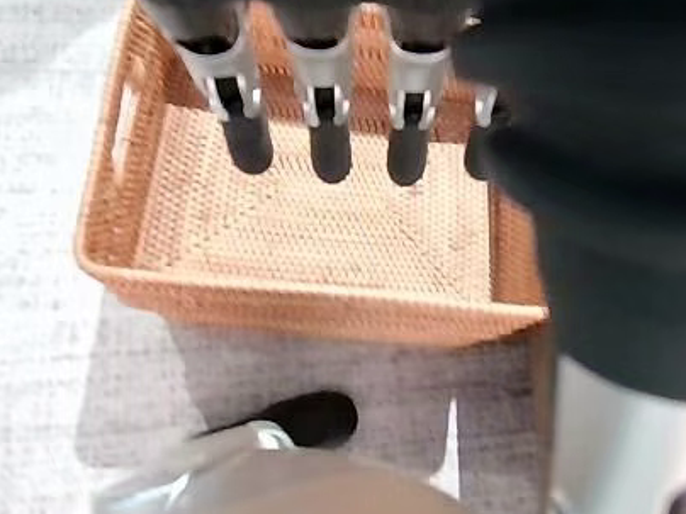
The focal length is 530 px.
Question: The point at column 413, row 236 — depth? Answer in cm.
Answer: 56.0 centimeters.

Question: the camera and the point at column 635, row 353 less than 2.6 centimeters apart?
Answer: Nope.

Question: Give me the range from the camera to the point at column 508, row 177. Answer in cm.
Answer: 6.2 centimeters.

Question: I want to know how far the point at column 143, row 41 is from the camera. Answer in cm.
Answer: 52.1 centimeters.

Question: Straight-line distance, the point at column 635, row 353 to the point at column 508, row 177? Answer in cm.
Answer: 2.5 centimeters.

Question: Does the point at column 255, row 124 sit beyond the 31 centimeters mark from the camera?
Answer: Nope.

